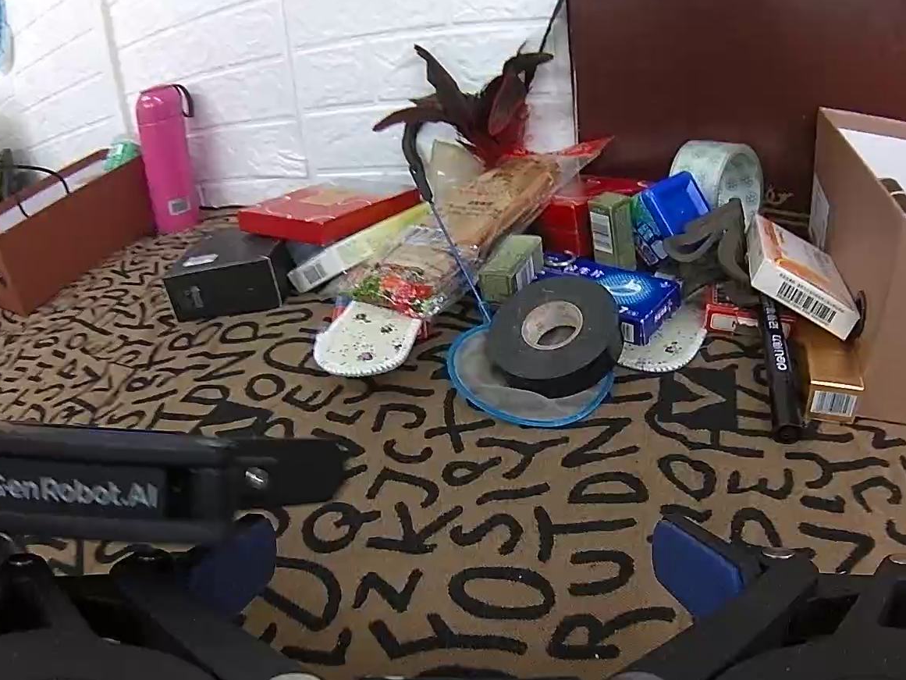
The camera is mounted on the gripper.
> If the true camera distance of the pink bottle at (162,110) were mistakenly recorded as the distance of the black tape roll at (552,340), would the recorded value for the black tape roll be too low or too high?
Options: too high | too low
too high
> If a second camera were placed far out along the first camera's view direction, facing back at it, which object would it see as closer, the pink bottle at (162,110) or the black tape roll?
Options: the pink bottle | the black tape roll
the pink bottle
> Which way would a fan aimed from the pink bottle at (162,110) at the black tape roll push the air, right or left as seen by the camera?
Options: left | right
right
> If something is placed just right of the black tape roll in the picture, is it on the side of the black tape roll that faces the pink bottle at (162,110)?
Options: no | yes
no
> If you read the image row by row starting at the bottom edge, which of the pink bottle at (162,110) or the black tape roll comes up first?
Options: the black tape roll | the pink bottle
the black tape roll
